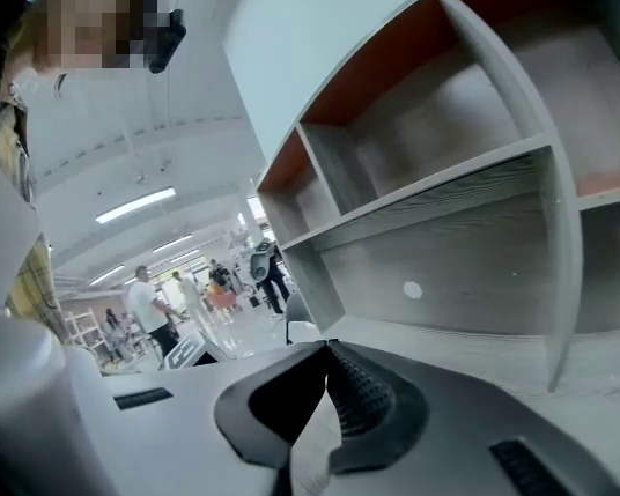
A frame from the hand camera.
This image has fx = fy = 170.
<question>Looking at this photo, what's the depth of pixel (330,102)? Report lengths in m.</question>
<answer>0.268</answer>
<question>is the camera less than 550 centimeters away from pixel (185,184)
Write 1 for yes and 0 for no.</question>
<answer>1</answer>
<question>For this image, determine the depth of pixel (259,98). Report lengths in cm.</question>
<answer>58.2</answer>
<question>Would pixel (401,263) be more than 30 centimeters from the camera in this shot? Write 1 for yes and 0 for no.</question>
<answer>1</answer>
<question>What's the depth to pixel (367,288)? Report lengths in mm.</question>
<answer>513</answer>
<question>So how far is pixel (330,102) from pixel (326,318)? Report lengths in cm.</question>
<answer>62.8</answer>
